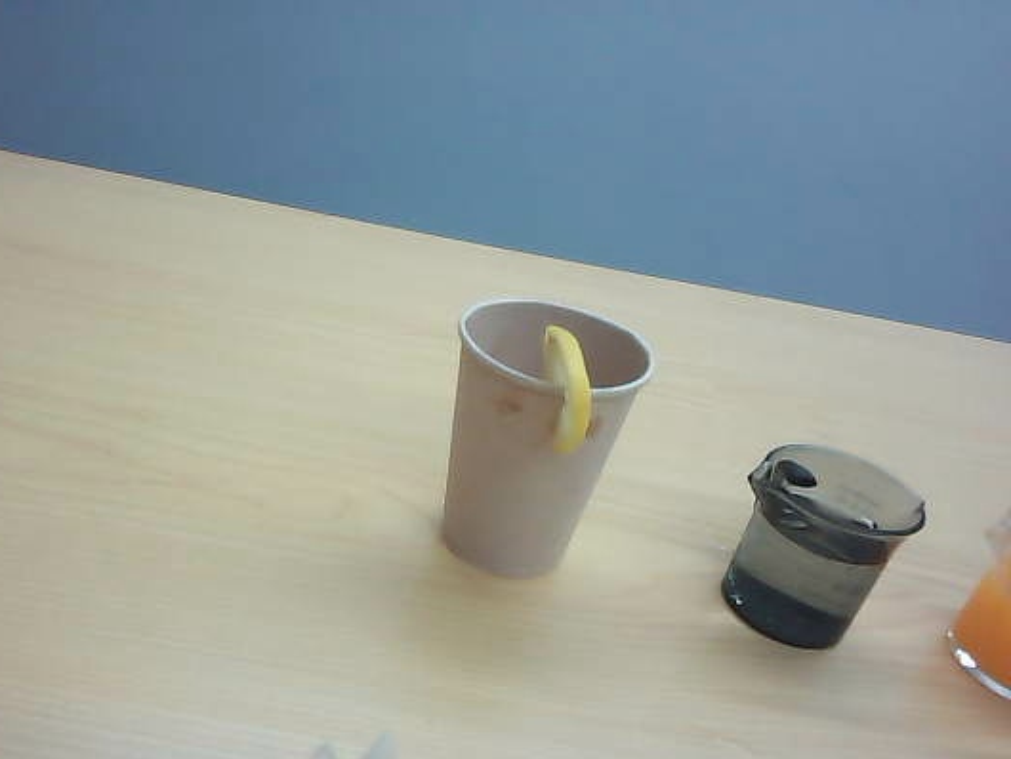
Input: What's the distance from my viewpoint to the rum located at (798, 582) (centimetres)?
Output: 32.9
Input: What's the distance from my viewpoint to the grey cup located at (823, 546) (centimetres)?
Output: 31.8
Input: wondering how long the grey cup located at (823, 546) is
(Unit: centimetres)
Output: 8.4
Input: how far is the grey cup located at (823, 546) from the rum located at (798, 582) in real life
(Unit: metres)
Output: 0.019
